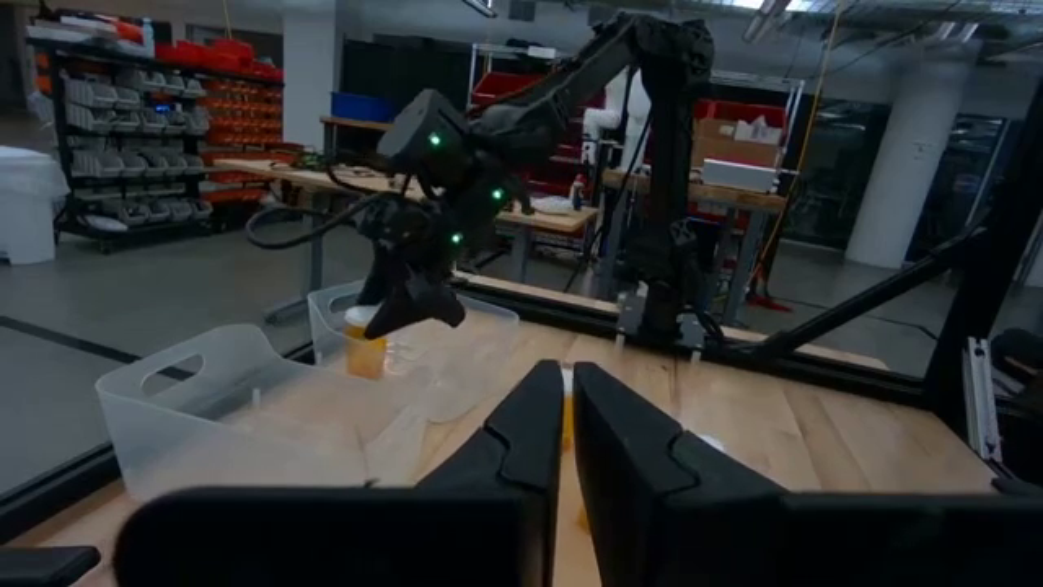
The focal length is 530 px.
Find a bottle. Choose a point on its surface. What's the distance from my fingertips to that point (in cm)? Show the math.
Where the fingertips would meet: at (573, 390), depth ≈ 11.0 cm
Bottle: at (364, 353), depth ≈ 52.5 cm
Forward = object depth - fingertip depth = 52.5 - 11.0 = 41.5 cm
Right of the fingertips ≈ -17.0 cm
Down from the fingertips ≈ 3.5 cm
Total distance = √(forward² + right² + down²) = √(41.5² + (-17.0)² + 3.5²) = 45.0 cm
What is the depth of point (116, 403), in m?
0.335
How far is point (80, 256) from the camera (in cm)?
322.5
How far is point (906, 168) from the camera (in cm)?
454.6
